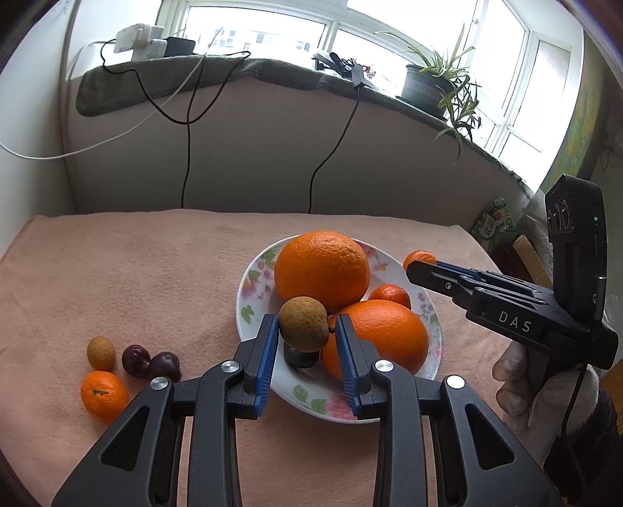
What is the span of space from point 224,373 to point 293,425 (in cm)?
9.7

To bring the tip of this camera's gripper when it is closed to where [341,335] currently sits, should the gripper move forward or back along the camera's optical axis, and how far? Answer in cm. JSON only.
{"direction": "back", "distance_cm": 2.9}

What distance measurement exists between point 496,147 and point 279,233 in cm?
216.4

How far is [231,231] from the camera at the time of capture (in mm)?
258

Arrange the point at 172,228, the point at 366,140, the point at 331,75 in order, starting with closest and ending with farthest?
the point at 172,228
the point at 331,75
the point at 366,140

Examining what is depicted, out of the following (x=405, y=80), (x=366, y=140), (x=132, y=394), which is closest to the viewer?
(x=132, y=394)

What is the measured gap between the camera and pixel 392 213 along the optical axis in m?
0.564

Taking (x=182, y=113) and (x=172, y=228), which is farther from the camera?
(x=182, y=113)

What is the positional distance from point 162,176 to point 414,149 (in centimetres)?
50.6

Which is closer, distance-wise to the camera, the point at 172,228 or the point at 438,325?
the point at 438,325

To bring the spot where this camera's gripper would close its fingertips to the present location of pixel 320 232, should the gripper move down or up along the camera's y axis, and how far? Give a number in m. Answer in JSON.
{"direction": "up", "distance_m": 0.053}

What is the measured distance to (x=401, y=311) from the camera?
144 mm

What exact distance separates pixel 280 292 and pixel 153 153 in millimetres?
333

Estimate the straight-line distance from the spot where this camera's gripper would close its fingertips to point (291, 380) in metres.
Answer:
0.045

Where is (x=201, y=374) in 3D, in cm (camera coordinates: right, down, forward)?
(-7.5, 8.2, 14.4)

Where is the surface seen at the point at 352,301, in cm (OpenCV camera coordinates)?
(3.3, 3.1, 16.6)

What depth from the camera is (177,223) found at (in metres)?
0.244

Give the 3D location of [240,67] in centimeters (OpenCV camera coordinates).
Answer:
(-9.9, -28.4, 26.0)

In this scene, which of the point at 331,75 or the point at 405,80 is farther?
the point at 405,80

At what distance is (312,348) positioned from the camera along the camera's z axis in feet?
0.385

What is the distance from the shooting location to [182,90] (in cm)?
25.7

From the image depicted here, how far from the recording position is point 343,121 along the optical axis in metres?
0.369

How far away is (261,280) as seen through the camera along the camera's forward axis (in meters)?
0.190

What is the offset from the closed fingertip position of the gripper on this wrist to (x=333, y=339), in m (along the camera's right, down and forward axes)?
(0.017, 0.016, 0.012)

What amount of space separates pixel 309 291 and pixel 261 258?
61 millimetres

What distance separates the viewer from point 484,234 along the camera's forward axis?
0.694m

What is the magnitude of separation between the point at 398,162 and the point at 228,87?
0.370 meters
